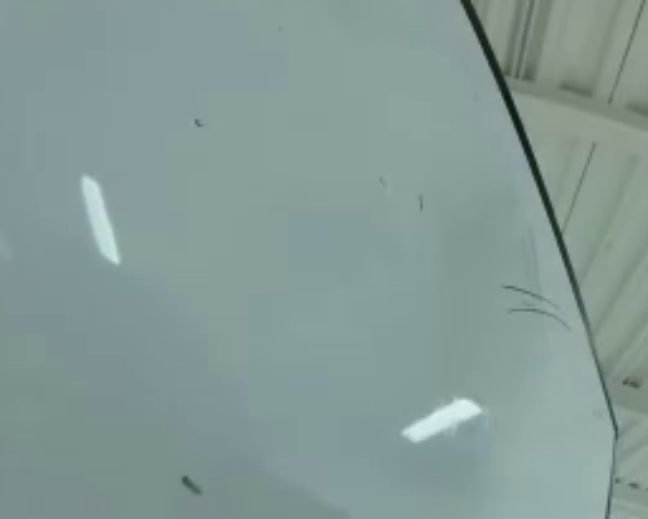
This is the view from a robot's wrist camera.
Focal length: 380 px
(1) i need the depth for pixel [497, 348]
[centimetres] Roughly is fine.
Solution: 31 cm
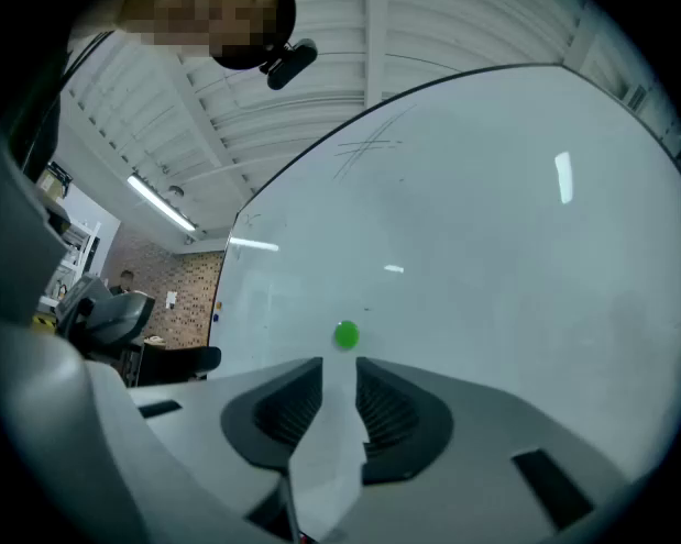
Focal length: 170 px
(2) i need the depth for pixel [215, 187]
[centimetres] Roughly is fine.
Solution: 187 cm
